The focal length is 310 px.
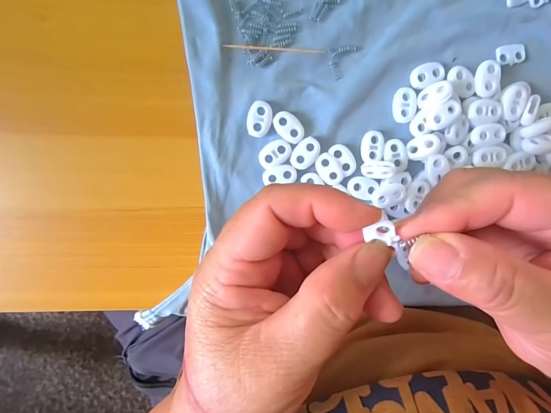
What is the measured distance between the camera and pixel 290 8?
0.19m

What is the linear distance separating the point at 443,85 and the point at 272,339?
0.18 metres

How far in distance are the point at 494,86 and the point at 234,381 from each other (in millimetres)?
222

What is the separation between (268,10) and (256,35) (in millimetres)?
16

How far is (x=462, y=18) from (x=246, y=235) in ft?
0.66

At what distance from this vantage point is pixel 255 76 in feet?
0.65

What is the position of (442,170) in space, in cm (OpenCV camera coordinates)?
(11.0, -2.4, 19.5)

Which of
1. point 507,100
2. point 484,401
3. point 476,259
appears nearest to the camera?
point 476,259

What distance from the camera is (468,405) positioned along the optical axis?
0.15 meters

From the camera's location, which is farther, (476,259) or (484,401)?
(484,401)

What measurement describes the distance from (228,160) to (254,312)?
11.5 centimetres

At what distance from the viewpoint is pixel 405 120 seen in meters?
0.20

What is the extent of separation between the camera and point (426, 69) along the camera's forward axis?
0.19 metres

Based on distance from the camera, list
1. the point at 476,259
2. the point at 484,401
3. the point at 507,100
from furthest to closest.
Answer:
the point at 507,100, the point at 484,401, the point at 476,259

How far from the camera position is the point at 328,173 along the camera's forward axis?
0.20 m

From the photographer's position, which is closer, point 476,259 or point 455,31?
point 476,259

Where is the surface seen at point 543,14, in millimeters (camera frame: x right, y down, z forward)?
(176, -126, 189)

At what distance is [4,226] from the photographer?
215 millimetres

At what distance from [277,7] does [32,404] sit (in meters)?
1.10

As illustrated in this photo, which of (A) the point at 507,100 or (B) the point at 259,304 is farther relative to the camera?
(A) the point at 507,100

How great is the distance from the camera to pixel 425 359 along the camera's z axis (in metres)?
0.17

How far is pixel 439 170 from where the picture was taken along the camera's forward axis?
195 mm

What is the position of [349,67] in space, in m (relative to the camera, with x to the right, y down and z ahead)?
(0.048, -0.089, 0.198)
